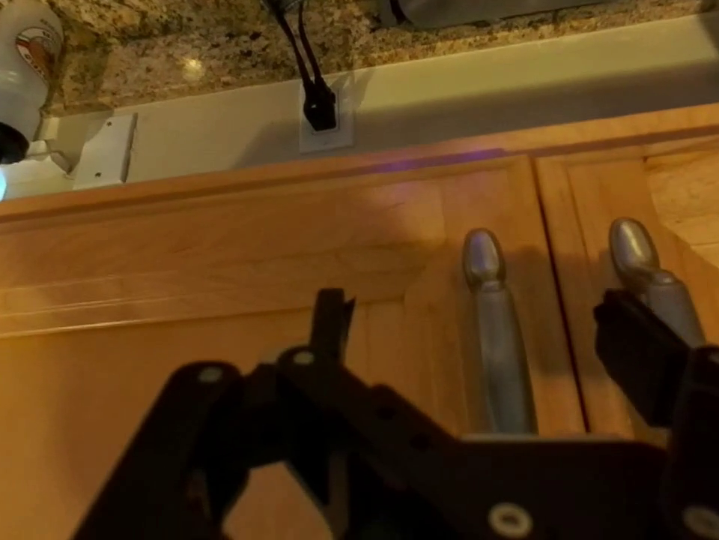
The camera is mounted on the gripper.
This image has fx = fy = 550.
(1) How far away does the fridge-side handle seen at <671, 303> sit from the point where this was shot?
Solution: 16.2 cm
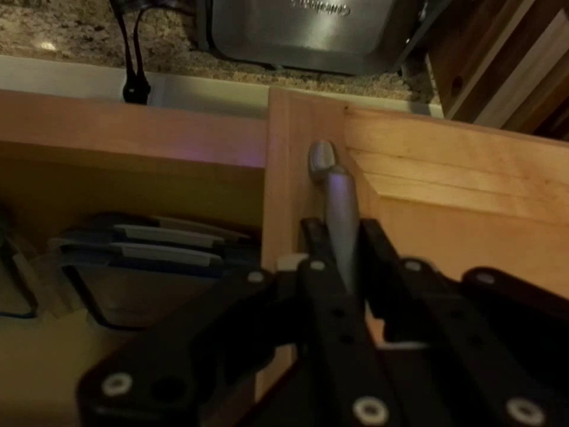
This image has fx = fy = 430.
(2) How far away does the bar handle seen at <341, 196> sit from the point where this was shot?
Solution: 16.7 cm
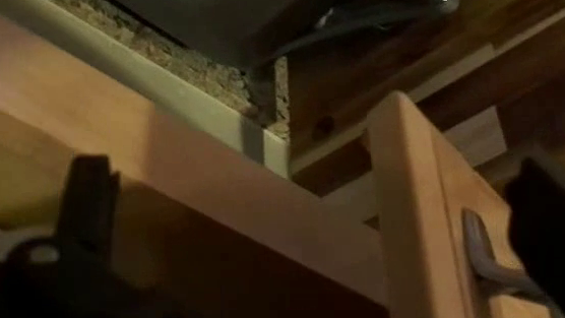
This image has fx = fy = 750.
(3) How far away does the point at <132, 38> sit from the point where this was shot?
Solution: 78.1 cm
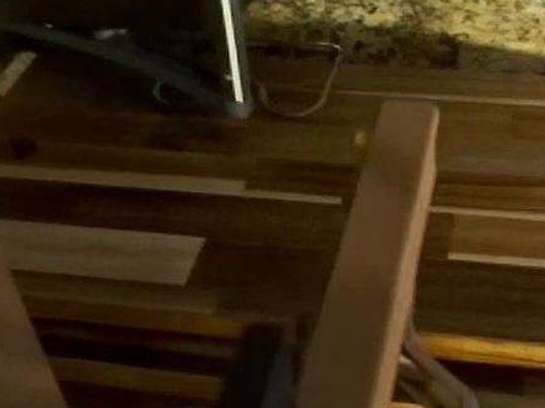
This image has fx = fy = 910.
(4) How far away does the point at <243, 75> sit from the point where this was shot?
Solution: 62.7 cm
